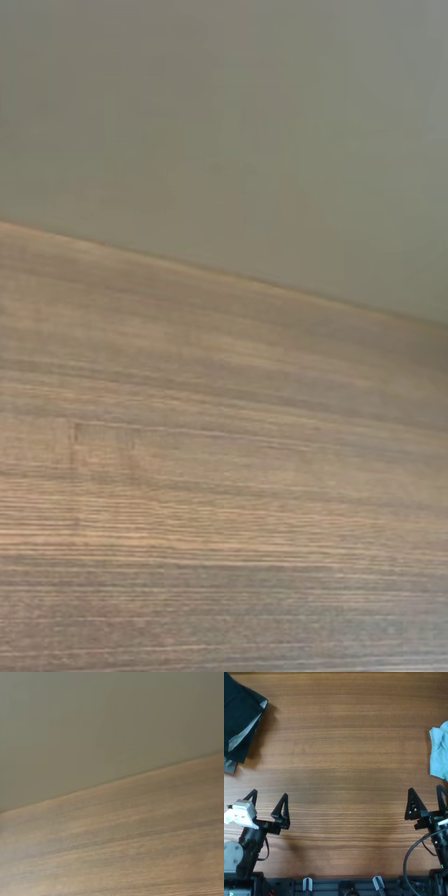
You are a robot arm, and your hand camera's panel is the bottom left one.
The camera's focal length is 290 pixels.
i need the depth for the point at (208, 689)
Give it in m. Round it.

0.53 metres or so.

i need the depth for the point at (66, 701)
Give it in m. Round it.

0.58 metres.

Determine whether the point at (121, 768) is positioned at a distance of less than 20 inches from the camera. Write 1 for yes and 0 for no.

0

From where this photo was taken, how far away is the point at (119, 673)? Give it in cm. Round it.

Maybe 54 centimetres.

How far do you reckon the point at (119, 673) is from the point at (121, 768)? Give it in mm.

203 millimetres or so.

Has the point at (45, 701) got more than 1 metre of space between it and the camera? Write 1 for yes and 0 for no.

0

